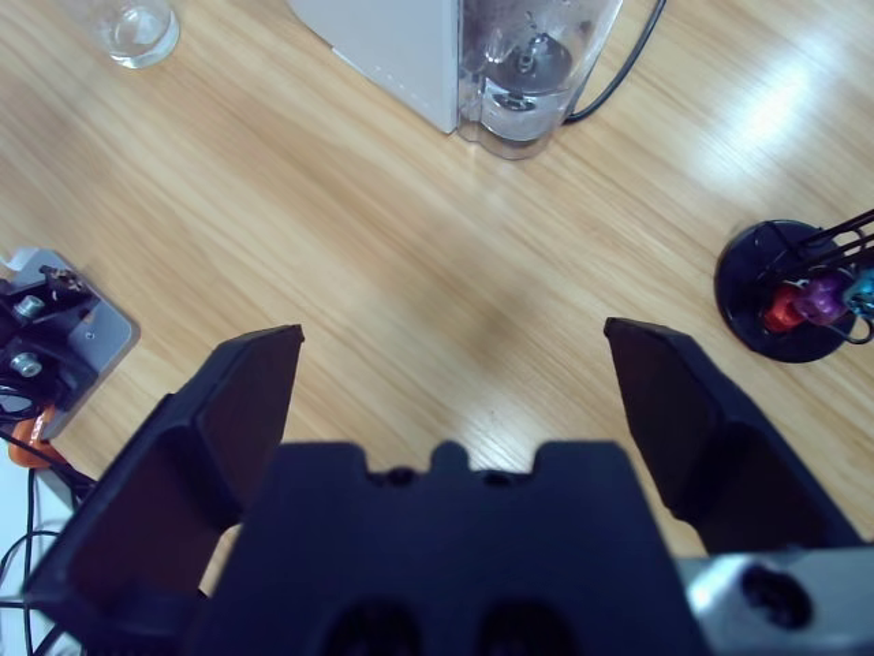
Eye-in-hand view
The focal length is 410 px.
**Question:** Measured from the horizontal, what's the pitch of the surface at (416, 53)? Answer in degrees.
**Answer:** 90

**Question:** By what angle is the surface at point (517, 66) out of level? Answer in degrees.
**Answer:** 87

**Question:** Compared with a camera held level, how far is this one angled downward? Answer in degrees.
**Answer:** 81

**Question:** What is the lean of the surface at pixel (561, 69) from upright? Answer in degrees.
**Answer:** 0

